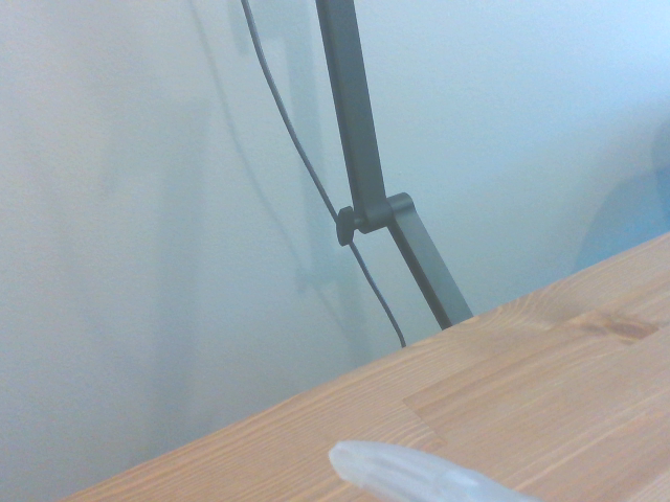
The spot at pixel (80, 135) or the spot at pixel (590, 85), which one's closer?
Looks like the spot at pixel (80, 135).
The spot at pixel (261, 352) — depth?
It's roughly 865 mm from the lens.
In this image, is the spot at pixel (648, 20) over 410 mm away from the camera? (yes/no)
yes
How much distance lies between the spot at pixel (590, 85) and the spot at pixel (318, 362), point to point?
They're about 590 mm apart.
How far does the spot at pixel (180, 348) lie from the point of view of this shot?
Around 802 mm.
